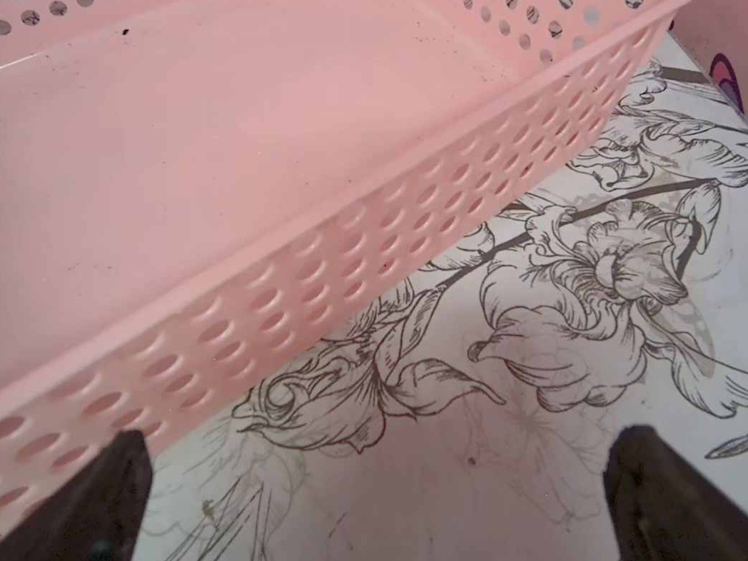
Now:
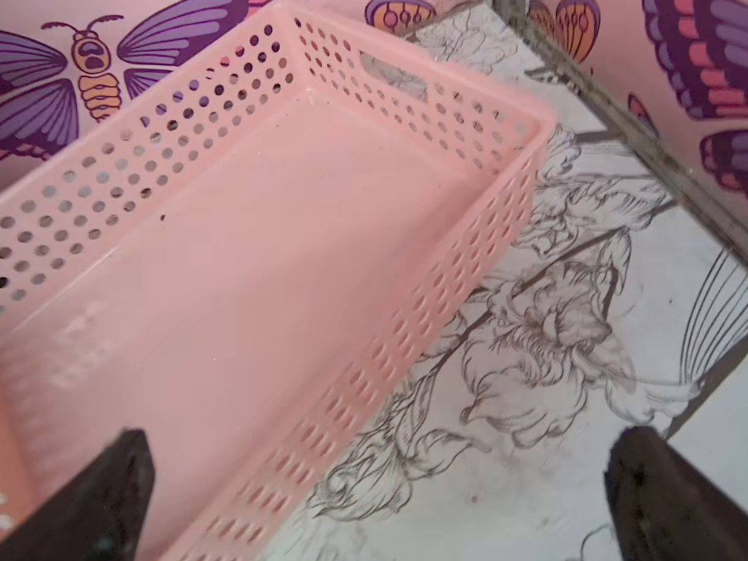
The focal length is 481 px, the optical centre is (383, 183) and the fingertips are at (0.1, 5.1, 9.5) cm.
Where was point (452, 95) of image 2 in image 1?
out of view
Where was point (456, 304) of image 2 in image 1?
[484, 213]
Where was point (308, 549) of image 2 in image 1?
[221, 472]
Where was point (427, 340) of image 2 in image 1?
[438, 244]
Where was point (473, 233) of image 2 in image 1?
[524, 121]
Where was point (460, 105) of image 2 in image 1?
out of view
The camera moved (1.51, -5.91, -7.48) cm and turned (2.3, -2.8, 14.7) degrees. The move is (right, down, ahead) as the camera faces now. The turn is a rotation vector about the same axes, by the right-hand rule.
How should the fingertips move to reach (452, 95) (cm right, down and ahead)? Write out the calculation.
Same point in image 1: out of view, so can't triangulate
Depth ≈ 30.1 cm
Right of the camera ≈ 4.3 cm
Down from the camera ≈ -5.2 cm
Offset = (right, down, depth) - fingertips = (4.3, -5.2, 30.1) - (0.1, 5.1, 9.5) = (4.2, -10.3, 20.6) cm
Between the fingers? no
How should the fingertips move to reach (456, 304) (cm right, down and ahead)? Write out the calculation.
Same point in image 1: (484, 213)
Lens distortion: small
Without the rotation = (484, 213) rotated by (-2.3, 2.8, -14.7) degrees = (516, 203)
Disparity in y = 203 - 304 = -101 px
Pixels from centre = 203 - 183 = 20 px
Depth = (focal length * move down - pixels from centre * move ahead) / disparity = (481 * (-5.91) - 20 * (-7.48)) / (-101) = (-2842.71 - (-149.6)) / (-101) = -2693.11 / (-101) = 26.7 cm
Right of the camera ≈ 4.0 cm
Down from the camera ≈ 6.2 cm
Offset = (right, down, depth) - fingertips = (4.0, 6.2, 26.7) - (0.1, 5.1, 9.5) = (3.9, 1.1, 17.2) cm
Between the fingers? no
